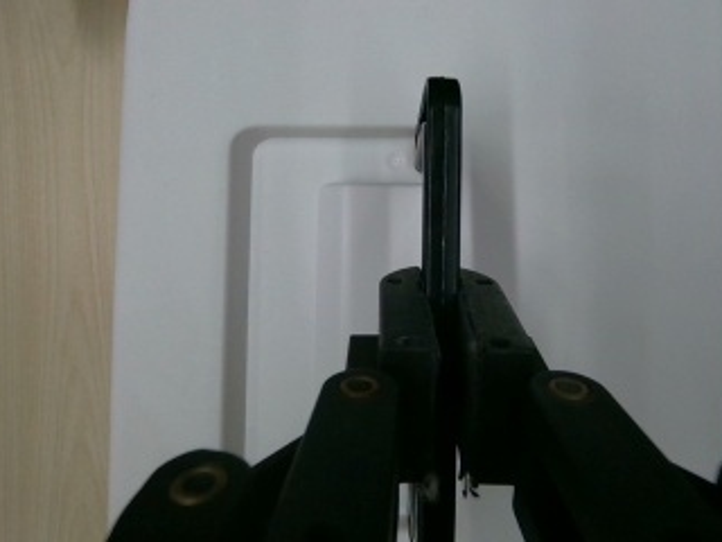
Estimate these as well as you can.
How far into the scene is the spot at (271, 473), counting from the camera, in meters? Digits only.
0.06
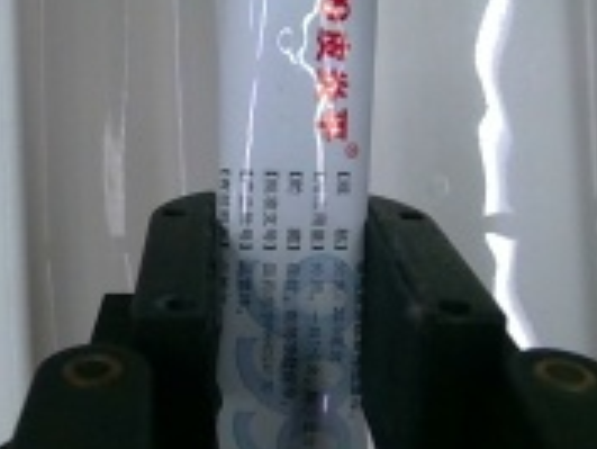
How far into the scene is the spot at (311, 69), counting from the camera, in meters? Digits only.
0.08
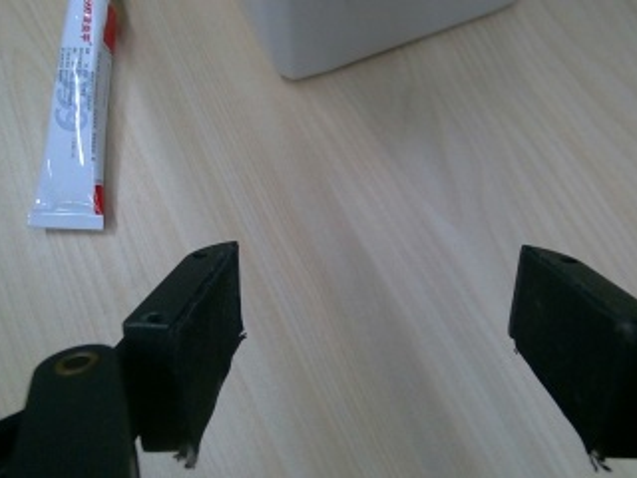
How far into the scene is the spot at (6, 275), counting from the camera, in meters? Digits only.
0.21
